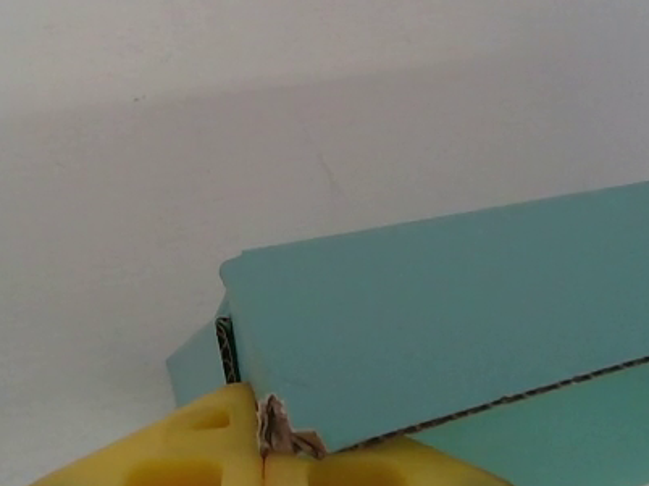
* **the paper box at (510, 317) L-R distance from jaws:** 33 mm right
* **EE vertical move in image to aim at the paper box at (510, 317):** Up
